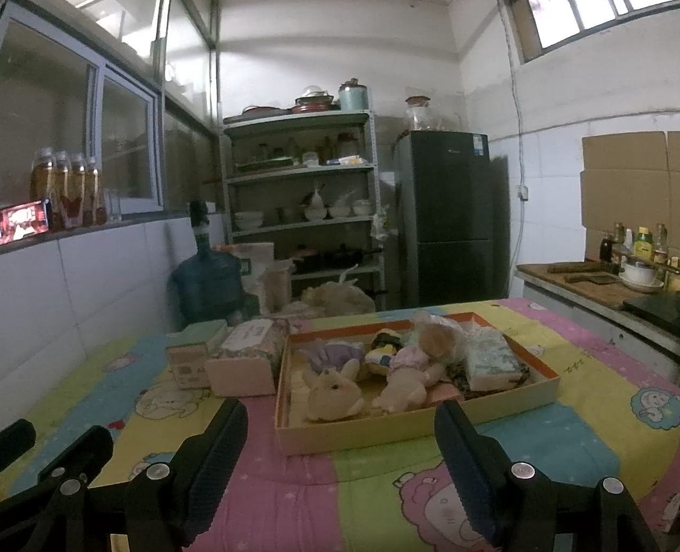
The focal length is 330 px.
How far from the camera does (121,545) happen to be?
5.99 inches

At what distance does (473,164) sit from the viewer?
74.78 inches

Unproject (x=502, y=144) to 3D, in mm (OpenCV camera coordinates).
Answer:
(1126, -954, 1998)

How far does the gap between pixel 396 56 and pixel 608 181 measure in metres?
1.900

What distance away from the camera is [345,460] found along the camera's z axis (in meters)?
0.248

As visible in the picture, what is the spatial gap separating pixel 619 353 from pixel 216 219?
1.959 metres

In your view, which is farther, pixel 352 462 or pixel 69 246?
pixel 69 246

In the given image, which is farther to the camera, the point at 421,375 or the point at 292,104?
the point at 292,104

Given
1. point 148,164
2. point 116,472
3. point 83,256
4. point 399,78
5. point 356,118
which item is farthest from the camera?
point 399,78

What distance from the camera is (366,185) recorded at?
2.311 meters

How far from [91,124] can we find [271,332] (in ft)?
2.866

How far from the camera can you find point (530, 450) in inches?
8.89

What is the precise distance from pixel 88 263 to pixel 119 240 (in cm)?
17.1

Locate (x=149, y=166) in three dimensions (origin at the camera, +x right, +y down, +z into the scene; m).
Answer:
(-0.794, -0.485, 1.174)

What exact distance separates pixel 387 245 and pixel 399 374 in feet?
6.898

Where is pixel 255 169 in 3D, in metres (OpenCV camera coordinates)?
(-0.545, -0.702, 2.019)

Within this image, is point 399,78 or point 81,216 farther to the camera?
point 399,78

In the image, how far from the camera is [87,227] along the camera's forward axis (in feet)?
1.972

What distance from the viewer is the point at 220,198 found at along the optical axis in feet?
6.867

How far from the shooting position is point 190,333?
42.8cm

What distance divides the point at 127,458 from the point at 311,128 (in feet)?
7.696

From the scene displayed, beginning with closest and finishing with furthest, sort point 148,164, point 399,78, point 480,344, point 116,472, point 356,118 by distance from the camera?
1. point 116,472
2. point 480,344
3. point 148,164
4. point 356,118
5. point 399,78

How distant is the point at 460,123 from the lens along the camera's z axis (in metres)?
2.384
